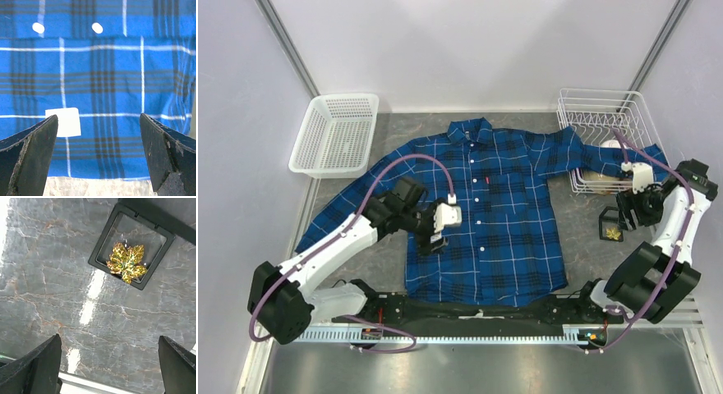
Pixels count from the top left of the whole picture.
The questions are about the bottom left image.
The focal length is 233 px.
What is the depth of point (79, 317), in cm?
29.4
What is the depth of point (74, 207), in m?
0.24
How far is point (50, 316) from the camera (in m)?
0.29
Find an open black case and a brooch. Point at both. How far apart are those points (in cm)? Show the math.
Open black case: pixel (159, 217), depth ~ 23.4 cm
Brooch: pixel (126, 262), depth ~ 24.7 cm
Offset across the image ~ 5.4 cm
Depth offset = 24.7 - 23.4 = 1.3 cm
Total distance = sqrt(offset across the image**2 + depth offset**2) = sqrt(5.4**2 + 1.3**2) = 5.6 cm
